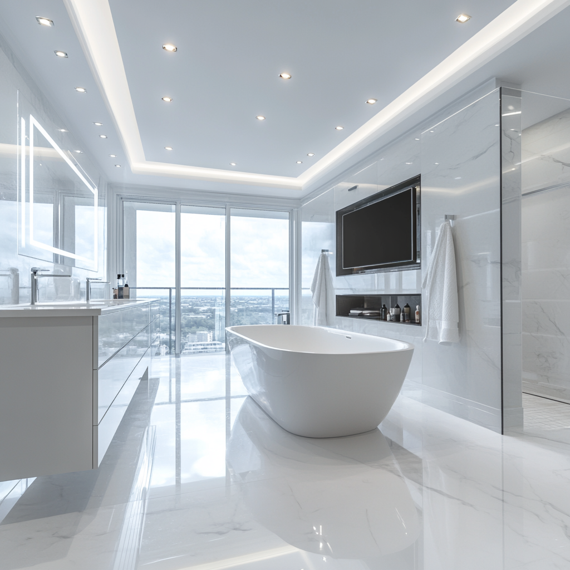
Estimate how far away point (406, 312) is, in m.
3.754
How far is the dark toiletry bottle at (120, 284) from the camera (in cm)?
415.6
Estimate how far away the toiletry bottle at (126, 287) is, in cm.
404.7
